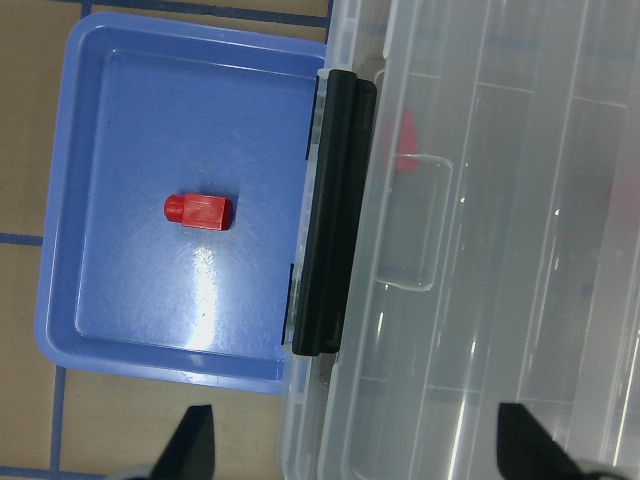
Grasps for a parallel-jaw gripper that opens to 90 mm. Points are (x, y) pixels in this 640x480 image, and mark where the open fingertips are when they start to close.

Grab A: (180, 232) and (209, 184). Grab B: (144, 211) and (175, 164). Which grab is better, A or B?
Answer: A

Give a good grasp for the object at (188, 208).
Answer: [[198, 238], [204, 184]]

